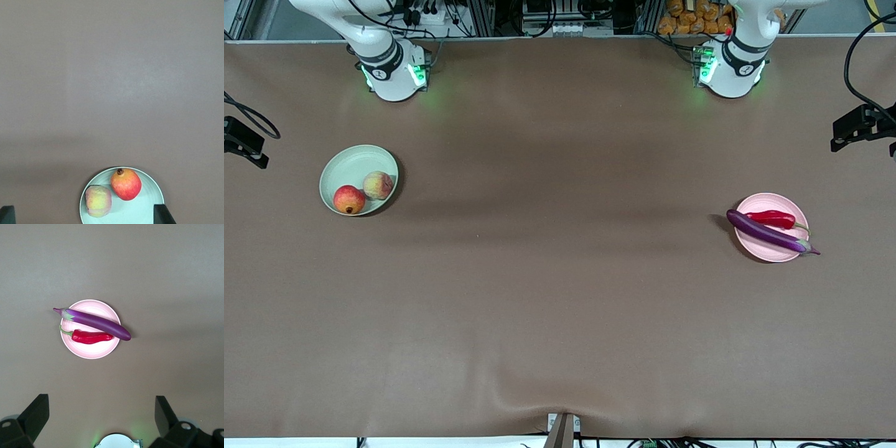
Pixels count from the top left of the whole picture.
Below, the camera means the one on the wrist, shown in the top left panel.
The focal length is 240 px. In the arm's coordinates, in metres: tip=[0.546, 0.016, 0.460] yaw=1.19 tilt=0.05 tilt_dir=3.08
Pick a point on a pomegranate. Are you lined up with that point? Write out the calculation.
Pomegranate: pixel (126, 184)
Spot straight below the gripper: (97, 134)
Offset right in the image ≈ 0.070 m
Offset up in the image ≈ -0.112 m
Image right, in the arm's axes = (cos(yaw), sin(yaw)) = (cos(1.19), sin(1.19)) = (0.372, 0.928)
Image up, in the arm's axes = (-sin(yaw), cos(yaw)) = (-0.928, 0.372)
Move = offset right · image right + offset up · image up = 0.070 · (0.372, 0.928) + (-0.112) · (-0.928, 0.372) = (0.130, 0.023) m
New position = tip + move = (0.546, 0.016) + (0.130, 0.023) = (0.676, 0.039) m
Length of the move = √(0.130² + 0.023²) = 0.132 m
Lined up (within 0.02 m)? 0.132 ≥ 0.02, so no
